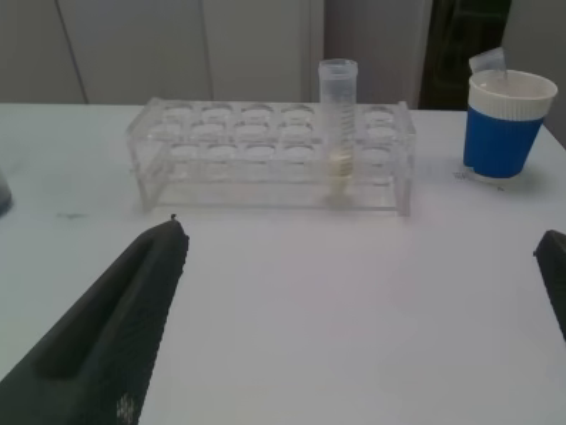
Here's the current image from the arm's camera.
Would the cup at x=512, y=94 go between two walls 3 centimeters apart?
no
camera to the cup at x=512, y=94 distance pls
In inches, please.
17.0 inches
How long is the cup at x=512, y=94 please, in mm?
100 millimeters
